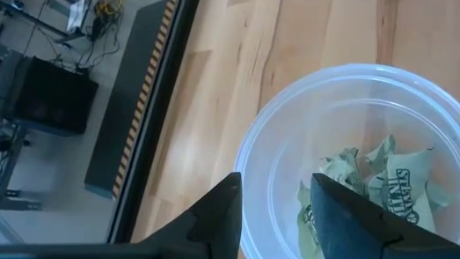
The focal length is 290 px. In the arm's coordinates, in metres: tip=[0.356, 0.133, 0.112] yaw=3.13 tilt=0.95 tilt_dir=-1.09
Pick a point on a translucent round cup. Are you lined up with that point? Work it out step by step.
Translucent round cup: pixel (341, 102)
Spot straight below the gripper: (354, 220)
Offset right in the image ≈ 0.020 m, ignoring height (the point only appears left of the landing spot because of the viewpoint)
Offset up in the image ≈ 0.048 m
Image right, in the arm's axes = (cos(yaw), sin(yaw)) = (cos(3.13), sin(3.13)) = (-1.000, 0.012)
Image up, in the arm's axes = (-sin(yaw), cos(yaw)) = (-0.012, -1.000)
Move = offset right * image right + offset up * image up = 0.020 * (-1.000, 0.012) + 0.048 * (-0.012, -1.000) = (-0.021, -0.048) m
New position = tip + move = (0.356, 0.133) + (-0.021, -0.048) = (0.335, 0.085) m
Length of the move = sqrt((-0.021)^2 + (-0.048)^2) = 0.052 m
Lined up (within 0.02 m)? 0.052 >= 0.02, so no
